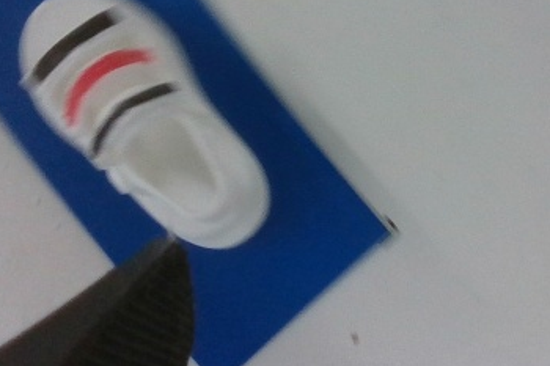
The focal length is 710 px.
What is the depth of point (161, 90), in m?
0.27
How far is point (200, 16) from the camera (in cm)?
31.8
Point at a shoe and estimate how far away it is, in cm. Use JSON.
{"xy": [107, 74], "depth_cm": 27.3}
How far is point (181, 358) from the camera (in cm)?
11.4
